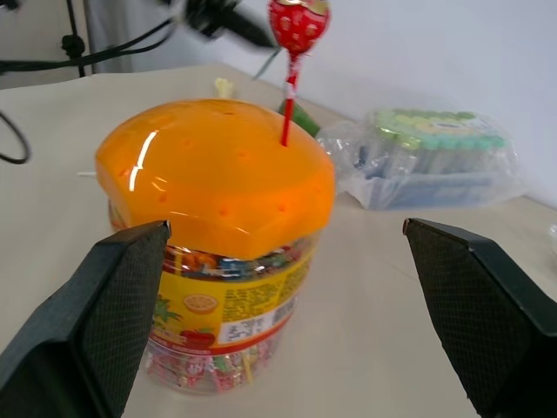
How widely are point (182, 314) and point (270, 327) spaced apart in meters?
0.06

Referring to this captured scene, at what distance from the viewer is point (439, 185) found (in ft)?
1.60

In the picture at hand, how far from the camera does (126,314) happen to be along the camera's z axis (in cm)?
7.0

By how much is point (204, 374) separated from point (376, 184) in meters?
0.32

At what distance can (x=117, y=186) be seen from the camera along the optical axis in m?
0.15

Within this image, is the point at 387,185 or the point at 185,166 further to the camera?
the point at 387,185

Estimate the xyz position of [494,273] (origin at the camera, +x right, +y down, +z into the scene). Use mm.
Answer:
(43, 13, 65)

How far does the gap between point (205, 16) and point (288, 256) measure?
257mm

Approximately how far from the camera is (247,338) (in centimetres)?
20.4

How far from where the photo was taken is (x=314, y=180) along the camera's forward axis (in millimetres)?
174

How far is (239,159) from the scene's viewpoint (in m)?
0.16

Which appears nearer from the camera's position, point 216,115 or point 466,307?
point 466,307

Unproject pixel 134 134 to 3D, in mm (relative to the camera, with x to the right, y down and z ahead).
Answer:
(-67, -35, 166)

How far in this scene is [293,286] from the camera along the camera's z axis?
20.1 cm

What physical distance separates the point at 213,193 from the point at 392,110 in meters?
0.45

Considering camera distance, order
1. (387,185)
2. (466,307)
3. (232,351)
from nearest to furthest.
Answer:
(466,307), (232,351), (387,185)

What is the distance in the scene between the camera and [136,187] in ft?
0.48

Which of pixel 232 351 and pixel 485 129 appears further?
pixel 485 129

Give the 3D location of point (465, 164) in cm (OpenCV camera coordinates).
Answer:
(27.4, -6.1, 48.5)

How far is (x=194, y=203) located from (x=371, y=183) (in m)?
0.35

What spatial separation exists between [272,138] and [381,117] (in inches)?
14.30

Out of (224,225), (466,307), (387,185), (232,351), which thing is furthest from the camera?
(387,185)

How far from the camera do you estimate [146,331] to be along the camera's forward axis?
0.268ft
